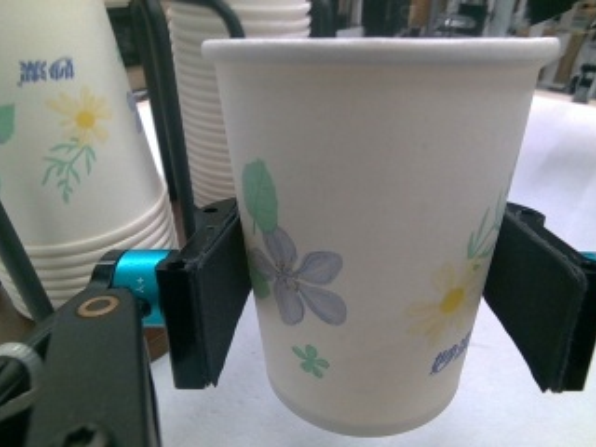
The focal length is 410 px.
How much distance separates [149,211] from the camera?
0.17m

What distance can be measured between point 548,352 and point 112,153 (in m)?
0.15

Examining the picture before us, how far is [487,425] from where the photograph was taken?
0.14 m

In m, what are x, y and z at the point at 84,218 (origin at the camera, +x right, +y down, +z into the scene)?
(-0.077, -0.002, 0.153)

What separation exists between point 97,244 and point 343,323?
11.8cm

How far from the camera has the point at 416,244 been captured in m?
0.07

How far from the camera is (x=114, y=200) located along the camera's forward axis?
15.8cm

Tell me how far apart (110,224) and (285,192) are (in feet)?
0.37

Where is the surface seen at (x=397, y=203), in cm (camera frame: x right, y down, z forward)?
(1.6, -0.3, 6.3)

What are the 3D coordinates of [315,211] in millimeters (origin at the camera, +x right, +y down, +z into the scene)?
(3, -2, 68)

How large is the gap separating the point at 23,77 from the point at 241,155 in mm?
93

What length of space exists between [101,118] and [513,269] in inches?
5.34

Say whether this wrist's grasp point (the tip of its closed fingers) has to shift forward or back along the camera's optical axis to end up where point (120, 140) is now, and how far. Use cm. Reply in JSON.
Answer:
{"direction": "forward", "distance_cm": 4.1}

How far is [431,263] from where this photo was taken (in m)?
0.07

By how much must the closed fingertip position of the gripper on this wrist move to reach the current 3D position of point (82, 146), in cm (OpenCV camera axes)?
(-9.1, -2.8, 3.2)

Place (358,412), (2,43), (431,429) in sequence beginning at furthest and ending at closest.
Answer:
(431,429) → (2,43) → (358,412)

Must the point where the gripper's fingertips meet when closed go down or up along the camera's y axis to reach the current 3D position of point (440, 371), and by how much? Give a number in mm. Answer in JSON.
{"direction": "down", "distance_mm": 30}

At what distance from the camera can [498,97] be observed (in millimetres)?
59

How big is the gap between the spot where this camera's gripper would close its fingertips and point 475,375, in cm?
9.8

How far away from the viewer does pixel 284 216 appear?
7.2 cm

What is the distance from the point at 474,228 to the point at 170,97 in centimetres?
12.8

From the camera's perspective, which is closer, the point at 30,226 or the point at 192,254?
the point at 192,254

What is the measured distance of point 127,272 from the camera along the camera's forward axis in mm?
81

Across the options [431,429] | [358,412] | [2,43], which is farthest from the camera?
[431,429]

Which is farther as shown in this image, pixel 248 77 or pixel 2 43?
pixel 2 43

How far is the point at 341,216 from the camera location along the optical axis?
0.07 meters

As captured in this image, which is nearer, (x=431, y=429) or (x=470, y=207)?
(x=470, y=207)
